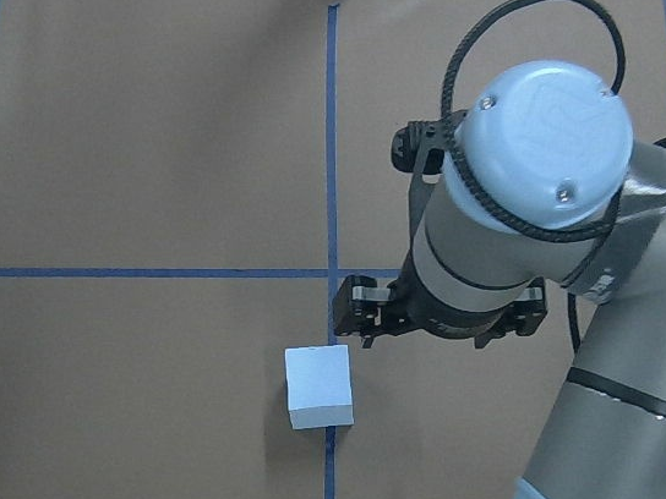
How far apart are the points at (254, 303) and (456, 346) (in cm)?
21.3
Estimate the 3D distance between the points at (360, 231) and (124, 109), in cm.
31.1
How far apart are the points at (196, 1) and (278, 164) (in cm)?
25.5
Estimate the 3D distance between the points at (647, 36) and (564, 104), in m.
0.747
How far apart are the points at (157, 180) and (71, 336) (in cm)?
20.0
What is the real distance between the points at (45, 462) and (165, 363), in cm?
14.9
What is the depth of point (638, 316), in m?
0.406
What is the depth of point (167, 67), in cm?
98.8
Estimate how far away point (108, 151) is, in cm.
94.8
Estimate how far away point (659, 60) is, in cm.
100.4
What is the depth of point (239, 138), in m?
0.960
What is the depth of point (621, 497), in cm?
40.3
